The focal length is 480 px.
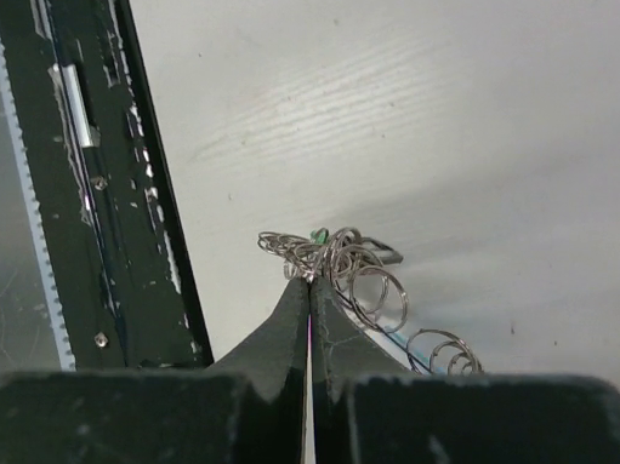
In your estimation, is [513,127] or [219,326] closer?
[513,127]

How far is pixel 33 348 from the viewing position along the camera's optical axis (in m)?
0.397

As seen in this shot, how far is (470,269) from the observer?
290mm

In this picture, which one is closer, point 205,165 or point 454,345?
point 454,345

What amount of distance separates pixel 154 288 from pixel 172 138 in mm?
114

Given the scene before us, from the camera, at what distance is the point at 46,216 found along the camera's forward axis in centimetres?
39.0

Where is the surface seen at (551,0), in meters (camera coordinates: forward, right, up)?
(0.274, 0.142, 0.136)

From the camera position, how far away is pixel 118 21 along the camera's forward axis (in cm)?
37.0

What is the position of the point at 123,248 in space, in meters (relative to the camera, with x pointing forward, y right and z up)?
(0.368, -0.145, -0.013)

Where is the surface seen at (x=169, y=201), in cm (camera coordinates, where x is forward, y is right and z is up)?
(35.9, -10.6, 2.3)

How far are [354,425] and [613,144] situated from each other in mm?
288

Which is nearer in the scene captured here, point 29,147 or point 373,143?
point 373,143

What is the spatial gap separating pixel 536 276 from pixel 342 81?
173 millimetres

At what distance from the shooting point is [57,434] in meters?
0.032

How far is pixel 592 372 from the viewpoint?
0.269 metres

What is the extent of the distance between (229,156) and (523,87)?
0.648ft

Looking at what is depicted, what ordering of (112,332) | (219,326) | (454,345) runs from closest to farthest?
(454,345)
(219,326)
(112,332)

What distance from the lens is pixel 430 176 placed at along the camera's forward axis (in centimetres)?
29.7

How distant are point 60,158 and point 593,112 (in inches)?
15.13

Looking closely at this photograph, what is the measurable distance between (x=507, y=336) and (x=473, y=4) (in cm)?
20.4

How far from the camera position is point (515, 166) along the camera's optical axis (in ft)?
0.923

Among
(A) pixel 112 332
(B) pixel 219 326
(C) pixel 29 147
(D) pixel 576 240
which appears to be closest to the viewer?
(D) pixel 576 240

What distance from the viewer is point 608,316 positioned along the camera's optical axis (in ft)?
0.874
